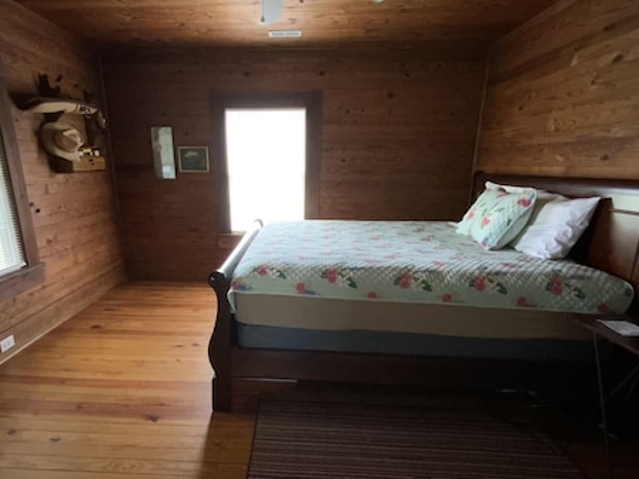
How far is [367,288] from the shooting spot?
1.93 metres

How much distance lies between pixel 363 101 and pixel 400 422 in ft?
10.1

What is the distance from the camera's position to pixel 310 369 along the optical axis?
78.1 inches

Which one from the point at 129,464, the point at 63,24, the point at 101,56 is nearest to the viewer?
the point at 129,464

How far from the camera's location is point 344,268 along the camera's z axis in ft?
6.39

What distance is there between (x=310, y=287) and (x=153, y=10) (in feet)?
8.03

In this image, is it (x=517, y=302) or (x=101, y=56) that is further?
(x=101, y=56)

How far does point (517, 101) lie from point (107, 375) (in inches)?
150

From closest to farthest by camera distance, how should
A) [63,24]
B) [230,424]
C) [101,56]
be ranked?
[230,424], [63,24], [101,56]

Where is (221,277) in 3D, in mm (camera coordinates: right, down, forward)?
(-506, 199, 1867)

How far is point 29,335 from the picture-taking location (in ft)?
8.44

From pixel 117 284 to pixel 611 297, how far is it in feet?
13.5

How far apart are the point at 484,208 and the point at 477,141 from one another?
1.56m

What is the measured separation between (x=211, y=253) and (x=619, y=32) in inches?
142

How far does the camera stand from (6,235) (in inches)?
96.3

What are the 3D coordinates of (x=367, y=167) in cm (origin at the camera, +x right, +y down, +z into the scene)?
(46, -73, 411)

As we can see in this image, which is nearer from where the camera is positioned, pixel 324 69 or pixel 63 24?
pixel 63 24

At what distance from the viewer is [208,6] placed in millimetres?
2798

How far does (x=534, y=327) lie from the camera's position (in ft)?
6.42

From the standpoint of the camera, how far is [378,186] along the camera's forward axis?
13.6ft

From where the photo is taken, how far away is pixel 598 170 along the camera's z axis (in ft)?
8.39

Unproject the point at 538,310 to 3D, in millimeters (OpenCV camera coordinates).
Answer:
(1035, 354, 1939)

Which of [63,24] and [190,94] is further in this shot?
[190,94]
